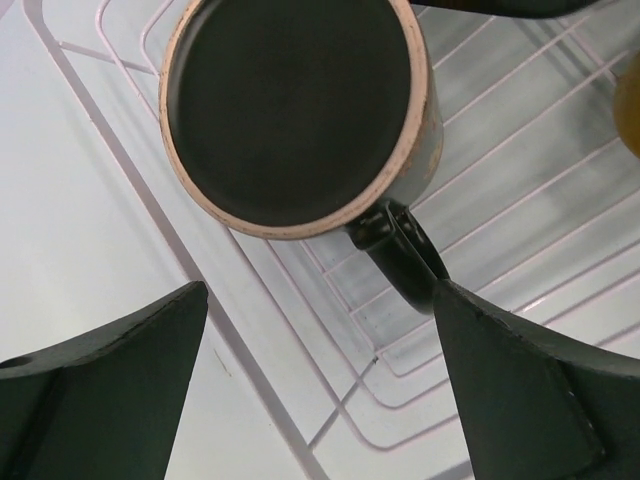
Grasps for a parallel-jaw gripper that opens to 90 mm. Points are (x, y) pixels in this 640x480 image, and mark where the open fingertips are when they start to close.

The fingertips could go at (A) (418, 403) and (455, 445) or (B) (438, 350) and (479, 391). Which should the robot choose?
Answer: A

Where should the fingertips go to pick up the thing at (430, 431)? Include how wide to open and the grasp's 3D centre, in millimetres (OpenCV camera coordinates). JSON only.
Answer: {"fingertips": [[417, 410], [443, 444]], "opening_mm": 26, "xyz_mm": [70, 120, 253]}

